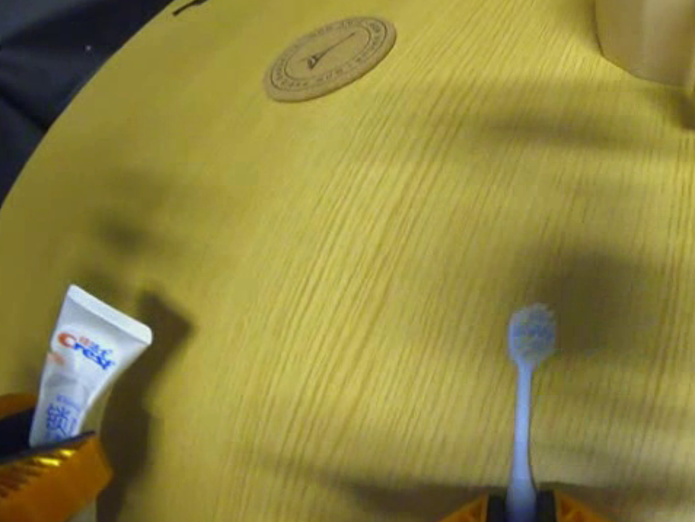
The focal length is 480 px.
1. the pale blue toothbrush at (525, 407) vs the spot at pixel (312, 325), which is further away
The spot at pixel (312, 325)
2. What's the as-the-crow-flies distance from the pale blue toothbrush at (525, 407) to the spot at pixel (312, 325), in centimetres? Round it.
9 cm
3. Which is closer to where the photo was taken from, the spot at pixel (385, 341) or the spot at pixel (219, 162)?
The spot at pixel (385, 341)
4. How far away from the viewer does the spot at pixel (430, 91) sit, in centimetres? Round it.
22 cm
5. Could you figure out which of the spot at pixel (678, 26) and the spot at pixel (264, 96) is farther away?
The spot at pixel (264, 96)
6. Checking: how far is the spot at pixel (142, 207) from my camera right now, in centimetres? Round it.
29 cm
